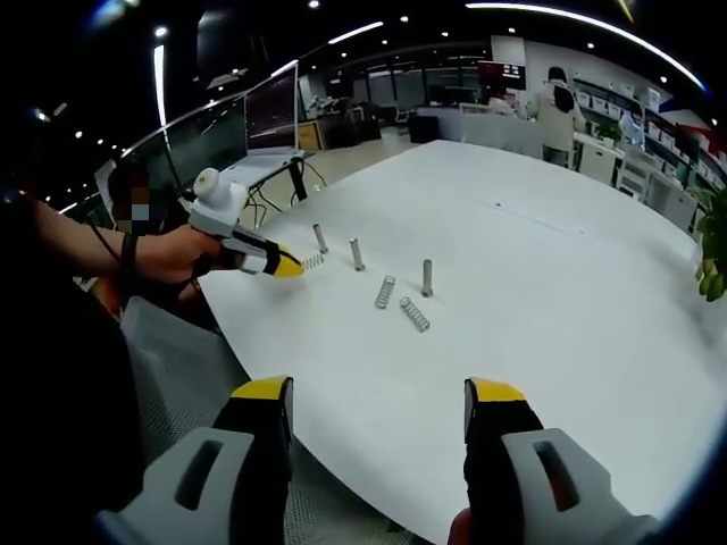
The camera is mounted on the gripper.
How much distance separates the camera from point (x=243, y=198)? Answer in a sentence.
=> The depth is 0.253 meters.
What distance separates point (x=236, y=95) from the camera? Tell me briefly.
=> Depth: 3.795 meters.
Need to know the nearer one: point (x=328, y=321) or point (x=381, y=248). Answer in a sentence.
=> I'd say point (x=328, y=321).
Find the depth of point (x=347, y=145). Tell me briefly.
=> Approximately 4.559 meters.
Distance of point (x=414, y=470) from the lens? Answer in a sentence.
=> It's 0.171 meters away.
Estimate how far from the lens point (x=245, y=274) is. Answer in a sentence.
=> That's 0.439 meters.
